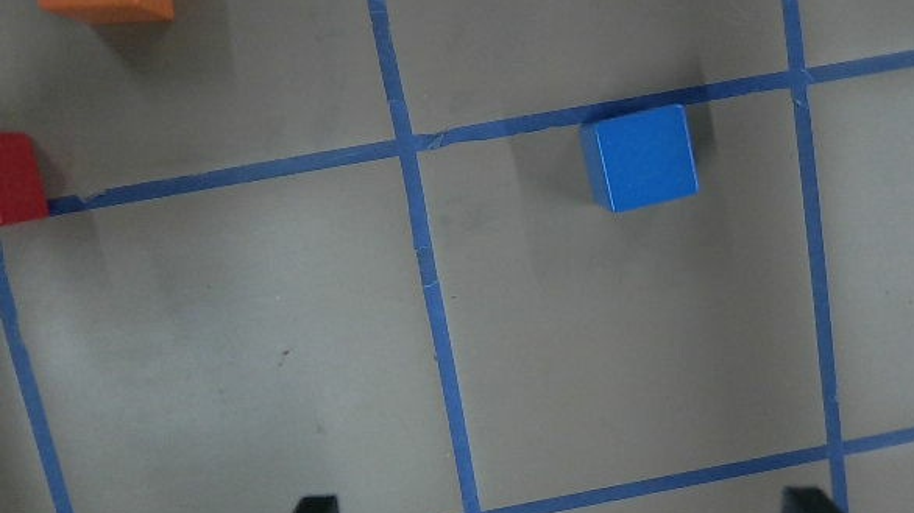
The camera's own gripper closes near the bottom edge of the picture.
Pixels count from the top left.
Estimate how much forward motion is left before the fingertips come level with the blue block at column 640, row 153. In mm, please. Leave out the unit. 237
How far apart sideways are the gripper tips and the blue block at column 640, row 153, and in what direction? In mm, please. 61 to the right
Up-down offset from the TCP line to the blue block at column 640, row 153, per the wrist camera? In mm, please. 82 up
